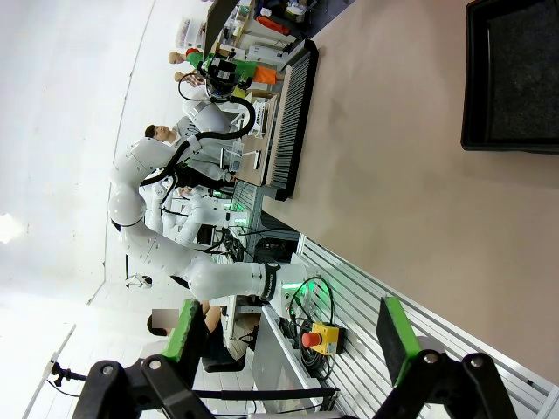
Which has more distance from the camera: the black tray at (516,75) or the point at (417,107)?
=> the point at (417,107)
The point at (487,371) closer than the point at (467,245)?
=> yes
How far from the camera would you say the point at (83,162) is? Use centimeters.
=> 450.3 centimetres
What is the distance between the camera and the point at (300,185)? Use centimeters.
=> 82.5 centimetres
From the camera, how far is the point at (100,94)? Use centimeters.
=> 435.1 centimetres
